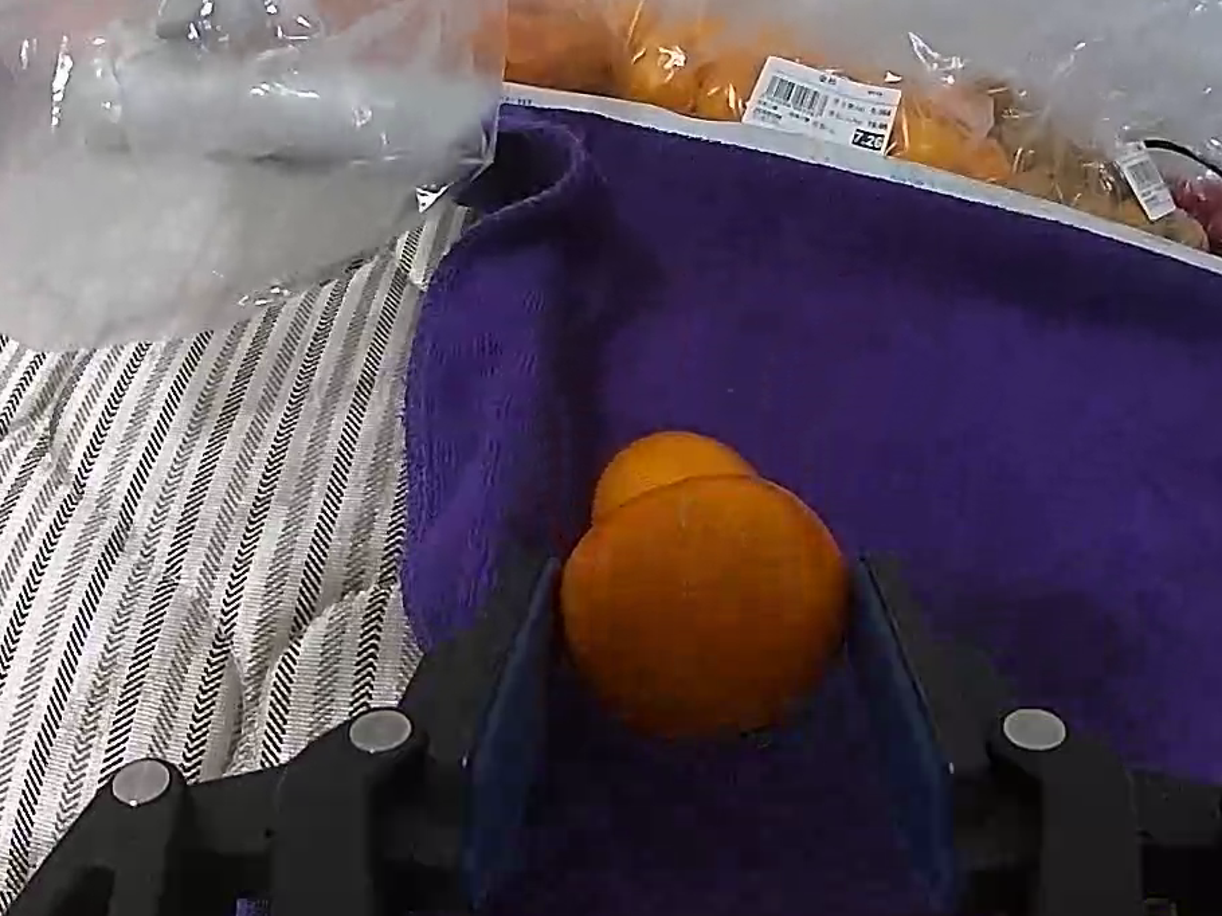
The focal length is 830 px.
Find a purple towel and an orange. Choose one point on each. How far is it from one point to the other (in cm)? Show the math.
Purple towel: pixel (1087, 439), depth ≈ 23.1 cm
Orange: pixel (705, 597), depth ≈ 10.5 cm
Offset in the image plane ≈ 11.6 cm
Depth offset = 23.1 - 10.5 = 12.6 cm
Total distance = sqrt(offset in the image plane^2 + depth offset^2) = sqrt(11.6^2 + 12.6^2) = 17.1 cm
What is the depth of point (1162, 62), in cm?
35.1
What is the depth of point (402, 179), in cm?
16.1
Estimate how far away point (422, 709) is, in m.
0.079
